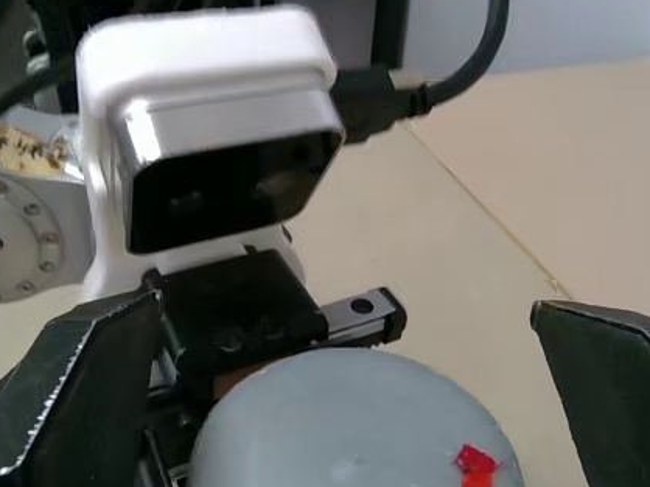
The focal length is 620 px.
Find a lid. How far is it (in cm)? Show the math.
Position in the image: (355, 481)
Endpoints: (187, 481), (523, 481)
Span in pixels = 523 − 187 = 336 px
True span ≈ 5.2 cm
Depth = focal length × true span / span in pixels = 620 × 5.2 / 336 = 9.6 cm
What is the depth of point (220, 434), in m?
0.099
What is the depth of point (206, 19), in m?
0.118
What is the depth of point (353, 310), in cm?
16.7
